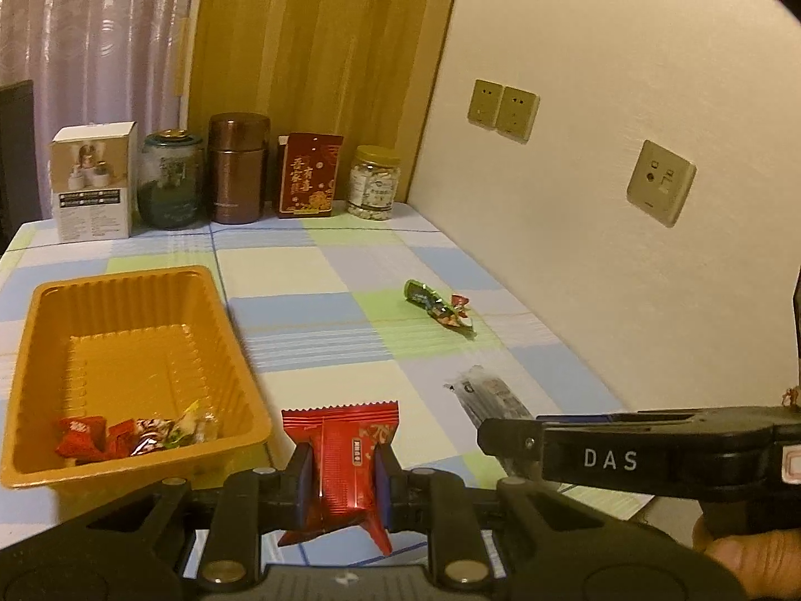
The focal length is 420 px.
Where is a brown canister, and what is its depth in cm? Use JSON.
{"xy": [238, 166], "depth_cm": 64.6}
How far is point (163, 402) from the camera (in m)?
0.374
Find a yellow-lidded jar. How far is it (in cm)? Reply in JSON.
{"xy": [376, 183], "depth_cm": 76.3}
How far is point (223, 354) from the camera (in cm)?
37.0
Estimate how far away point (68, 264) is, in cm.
52.7
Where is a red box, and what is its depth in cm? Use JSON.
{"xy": [309, 174], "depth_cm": 71.0}
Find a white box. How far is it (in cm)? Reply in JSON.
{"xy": [93, 183], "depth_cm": 52.9}
